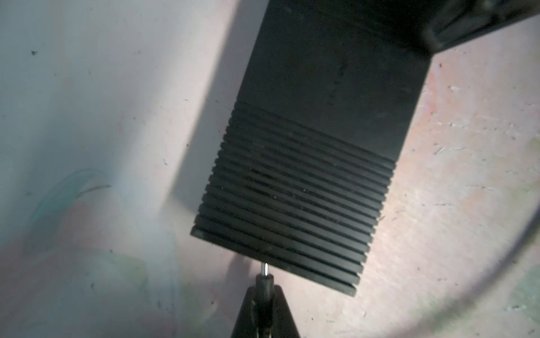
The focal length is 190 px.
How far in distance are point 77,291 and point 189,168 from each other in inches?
3.27

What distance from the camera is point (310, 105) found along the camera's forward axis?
0.084 meters

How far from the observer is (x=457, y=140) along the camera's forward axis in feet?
0.323

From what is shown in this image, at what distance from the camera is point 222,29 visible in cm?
9.6

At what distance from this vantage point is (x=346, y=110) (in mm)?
83

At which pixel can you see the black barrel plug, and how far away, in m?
(264, 281), 0.081 m

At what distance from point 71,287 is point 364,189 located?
0.493 feet

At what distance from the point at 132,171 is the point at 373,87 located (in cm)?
12.0

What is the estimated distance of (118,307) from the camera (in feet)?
0.320

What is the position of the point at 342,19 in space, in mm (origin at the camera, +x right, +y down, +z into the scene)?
(36, -69, 85)

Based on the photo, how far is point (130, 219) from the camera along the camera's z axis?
97mm

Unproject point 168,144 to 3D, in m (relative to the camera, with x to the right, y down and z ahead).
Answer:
(-0.048, -0.019, 0.097)

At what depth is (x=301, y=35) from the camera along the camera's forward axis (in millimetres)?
85

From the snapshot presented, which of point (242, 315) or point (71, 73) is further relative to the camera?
point (71, 73)

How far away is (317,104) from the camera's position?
84 millimetres

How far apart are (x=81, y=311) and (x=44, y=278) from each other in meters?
0.025
